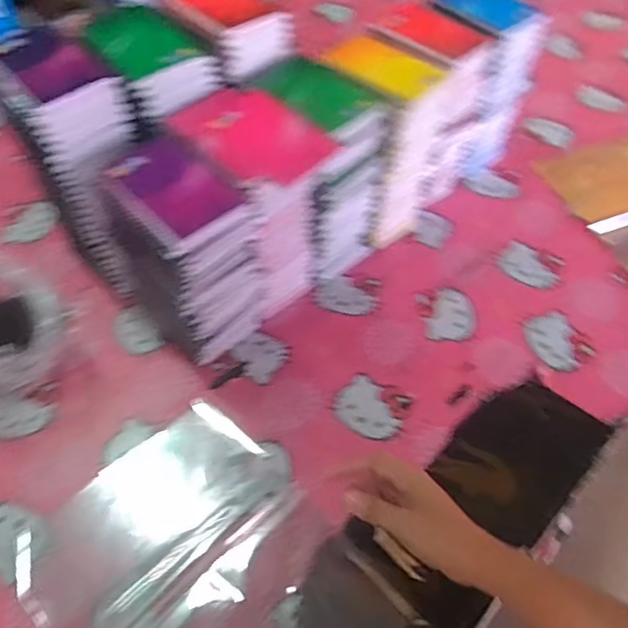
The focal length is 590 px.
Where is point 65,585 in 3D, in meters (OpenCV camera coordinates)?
(-0.239, 0.261, 0.565)

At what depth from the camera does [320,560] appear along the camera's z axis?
592mm

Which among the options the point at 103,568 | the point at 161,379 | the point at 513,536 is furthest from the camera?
the point at 161,379

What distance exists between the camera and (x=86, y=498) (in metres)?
0.614

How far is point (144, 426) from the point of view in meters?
0.661

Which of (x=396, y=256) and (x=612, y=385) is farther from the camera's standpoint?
(x=396, y=256)

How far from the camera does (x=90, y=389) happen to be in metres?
0.689

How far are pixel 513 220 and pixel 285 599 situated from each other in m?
0.608

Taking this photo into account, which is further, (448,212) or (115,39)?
(448,212)

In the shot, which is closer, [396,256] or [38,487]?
[38,487]

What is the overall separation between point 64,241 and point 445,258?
1.753 ft

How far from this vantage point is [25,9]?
82.55 inches

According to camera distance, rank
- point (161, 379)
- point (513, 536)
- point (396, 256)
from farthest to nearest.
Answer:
1. point (396, 256)
2. point (161, 379)
3. point (513, 536)

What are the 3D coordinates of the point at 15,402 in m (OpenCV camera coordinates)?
(-0.346, 0.103, 0.681)

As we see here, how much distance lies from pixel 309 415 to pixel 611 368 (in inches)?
15.02

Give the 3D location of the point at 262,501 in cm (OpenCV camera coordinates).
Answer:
(-5.4, 19.8, 62.0)

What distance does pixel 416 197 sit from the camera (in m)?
0.818

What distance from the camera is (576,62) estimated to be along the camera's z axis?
123.6cm

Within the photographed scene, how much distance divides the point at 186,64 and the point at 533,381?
534 mm

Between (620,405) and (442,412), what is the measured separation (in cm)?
21.0

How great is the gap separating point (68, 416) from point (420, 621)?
1.432 feet

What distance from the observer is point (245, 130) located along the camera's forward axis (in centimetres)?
58.7

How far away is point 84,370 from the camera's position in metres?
0.702
